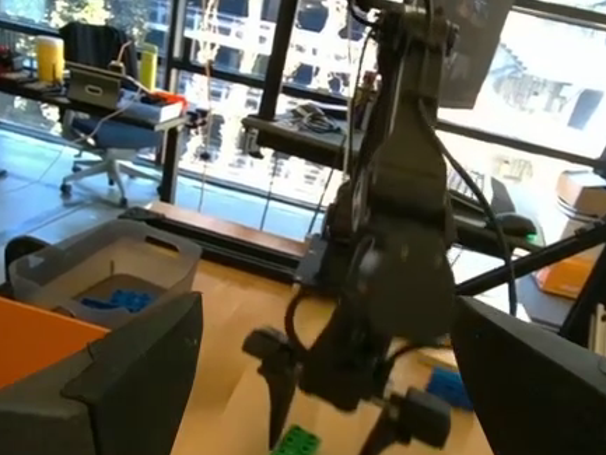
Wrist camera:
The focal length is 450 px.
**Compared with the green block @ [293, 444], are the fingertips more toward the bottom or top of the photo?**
The fingertips are nearer the top of the photo than the green block @ [293, 444].

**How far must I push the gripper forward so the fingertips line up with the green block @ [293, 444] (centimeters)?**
23.0 cm along the approach axis.

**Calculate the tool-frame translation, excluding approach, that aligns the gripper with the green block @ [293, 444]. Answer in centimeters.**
Move 0.5 cm left and 26.7 cm down.

